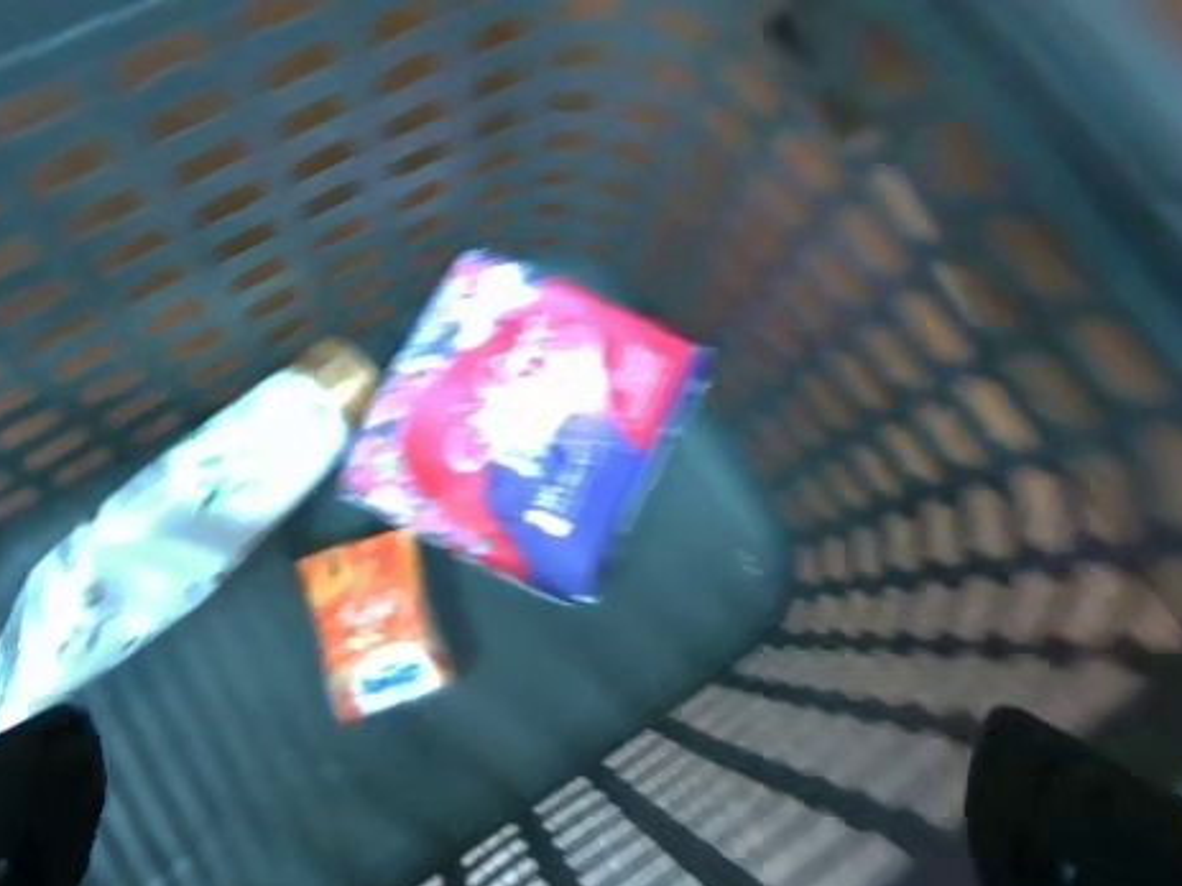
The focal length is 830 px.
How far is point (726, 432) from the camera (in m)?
0.41
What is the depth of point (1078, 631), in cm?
22.2
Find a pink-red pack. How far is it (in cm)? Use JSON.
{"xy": [519, 422], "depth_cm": 35.3}
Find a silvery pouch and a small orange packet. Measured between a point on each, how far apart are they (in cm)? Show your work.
Silvery pouch: pixel (164, 522), depth: about 34.4 cm
Small orange packet: pixel (371, 621), depth: about 35.9 cm
Difference across the image: about 9.4 cm
Depth difference = 35.9 - 34.4 = 1.5 cm
Distance = sqrt(difference across the image^2 + depth difference^2) = sqrt(9.4^2 + 1.5^2) = 9.5 cm
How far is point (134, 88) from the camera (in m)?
0.21
